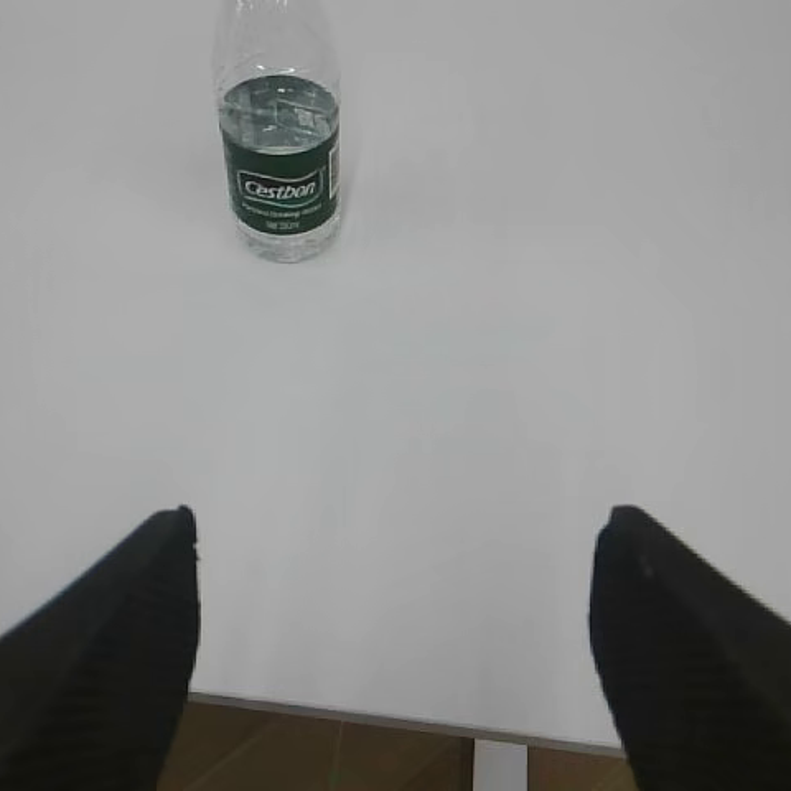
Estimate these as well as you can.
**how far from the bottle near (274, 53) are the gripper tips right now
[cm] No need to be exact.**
27cm

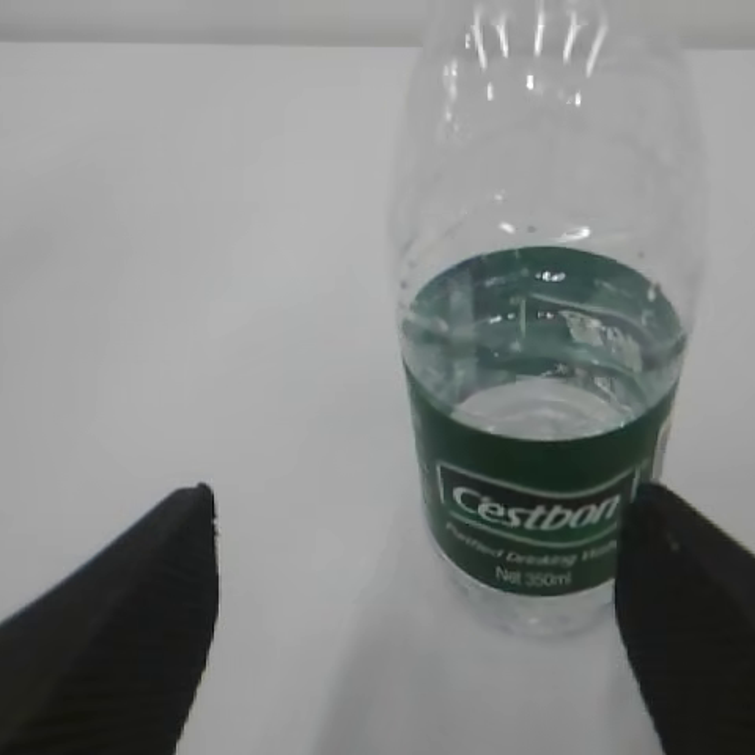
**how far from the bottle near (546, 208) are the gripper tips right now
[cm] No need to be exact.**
22cm

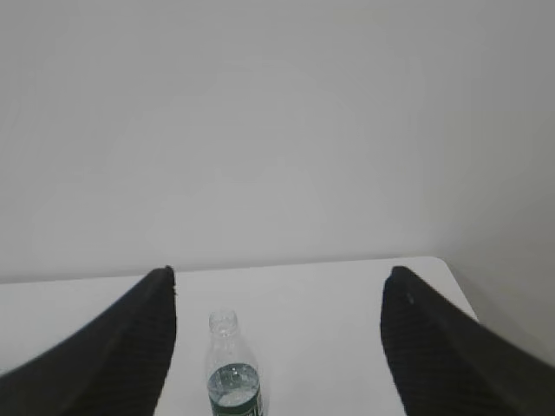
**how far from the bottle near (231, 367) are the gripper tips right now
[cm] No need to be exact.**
38cm

